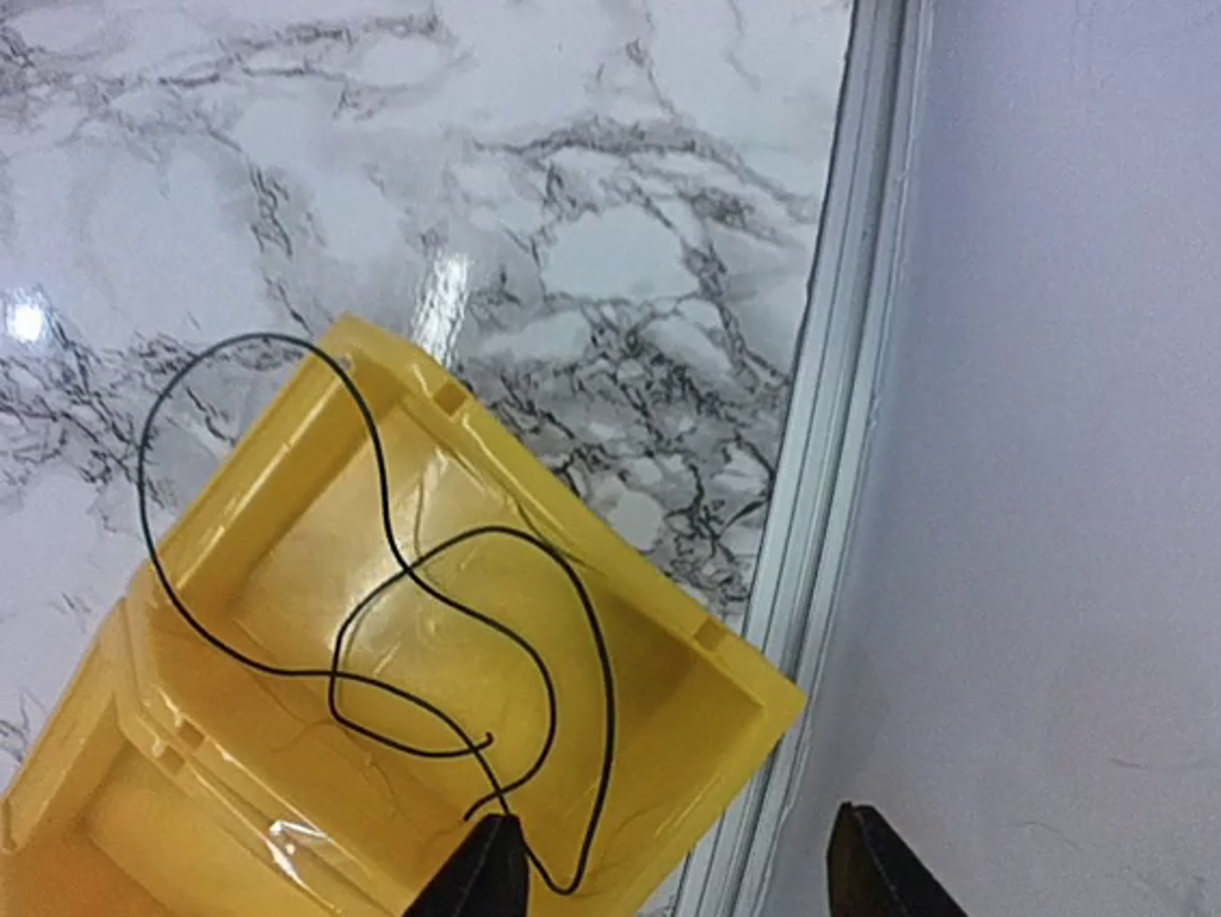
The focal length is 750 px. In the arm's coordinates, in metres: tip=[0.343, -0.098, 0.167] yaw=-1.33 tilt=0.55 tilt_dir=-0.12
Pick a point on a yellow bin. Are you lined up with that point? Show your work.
Yellow bin: pixel (208, 838)
Where the gripper would land: (577, 647)
Gap right in the image ≈ -0.145 m
Gap up in the image ≈ -0.077 m
Image right, in the arm's axes = (cos(yaw), sin(yaw)) = (cos(-1.33), sin(-1.33)) = (0.238, -0.971)
Image up, in the arm's axes = (-sin(yaw), cos(yaw)) = (0.971, 0.238)
Move = gap right × image right + gap up × image up = -0.145 × (0.238, -0.971) + (-0.077) × (0.971, 0.238) = (-0.109, 0.122) m
Target = tip + move = (0.343, -0.098) + (-0.109, 0.122) = (0.234, 0.024) m
Distance to move = √((-0.109)² + 0.122²) = 0.164 m
Lined up (within 0.02 m)? 0.164 ≥ 0.02, so no
